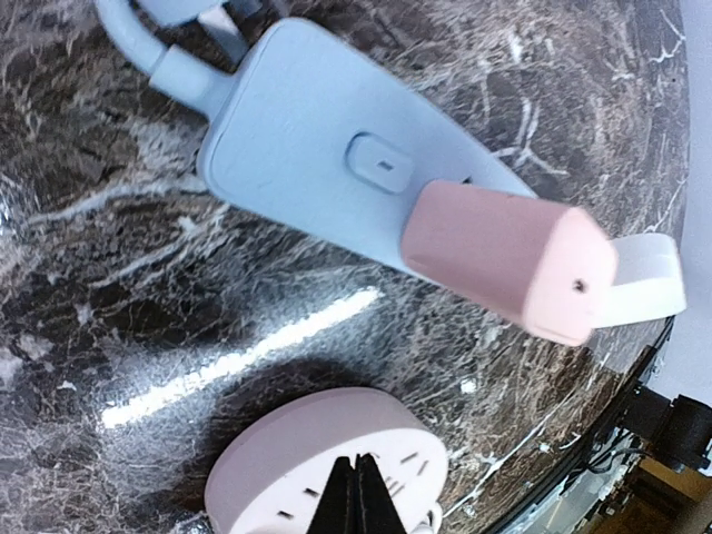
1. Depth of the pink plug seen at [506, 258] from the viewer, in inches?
Around 2.8in.
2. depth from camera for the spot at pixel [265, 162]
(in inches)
Around 3.0in.
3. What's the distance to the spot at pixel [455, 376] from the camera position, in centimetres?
Around 17.6cm.
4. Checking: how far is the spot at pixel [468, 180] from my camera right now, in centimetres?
Around 10.6cm.
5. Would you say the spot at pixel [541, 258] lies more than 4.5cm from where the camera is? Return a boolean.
True
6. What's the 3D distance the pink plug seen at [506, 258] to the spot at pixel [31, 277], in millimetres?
Around 117mm.
